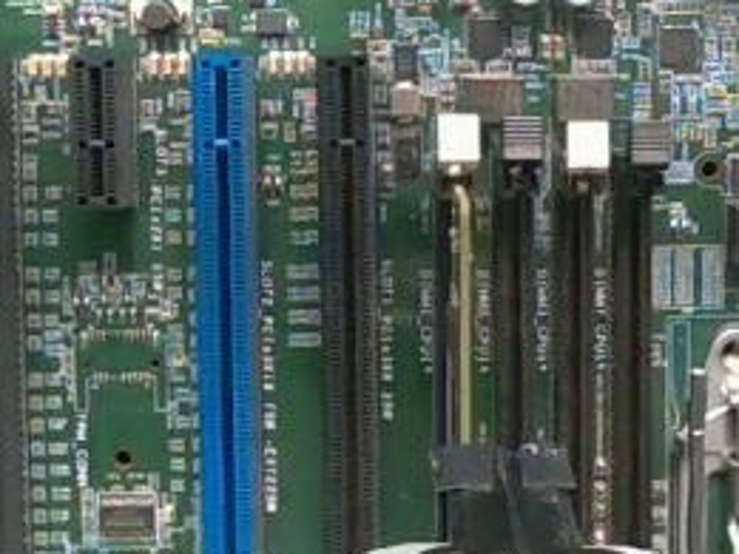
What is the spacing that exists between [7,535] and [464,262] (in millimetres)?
91

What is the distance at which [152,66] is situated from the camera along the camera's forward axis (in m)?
0.19

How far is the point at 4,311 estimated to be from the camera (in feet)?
0.64

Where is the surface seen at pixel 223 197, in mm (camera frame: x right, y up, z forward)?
(-24, 14, 188)

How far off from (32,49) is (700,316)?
12.5 cm

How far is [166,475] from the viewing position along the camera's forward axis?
0.20 m

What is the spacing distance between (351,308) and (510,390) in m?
0.03

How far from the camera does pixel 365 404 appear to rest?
19.7cm

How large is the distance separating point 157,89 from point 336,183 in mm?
35

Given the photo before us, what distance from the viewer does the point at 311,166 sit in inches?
7.62

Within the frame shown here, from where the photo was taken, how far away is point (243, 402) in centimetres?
19.4

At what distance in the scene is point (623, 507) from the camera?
19.9 cm

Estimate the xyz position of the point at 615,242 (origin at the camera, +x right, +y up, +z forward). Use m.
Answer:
(0.042, 0.006, 0.192)

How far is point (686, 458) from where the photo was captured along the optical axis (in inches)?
7.78

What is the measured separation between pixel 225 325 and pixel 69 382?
0.03 metres

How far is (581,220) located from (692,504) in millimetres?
54

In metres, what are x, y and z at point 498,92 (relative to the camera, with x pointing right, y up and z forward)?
(0.022, 0.031, 0.186)

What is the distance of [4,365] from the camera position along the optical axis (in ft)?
0.65
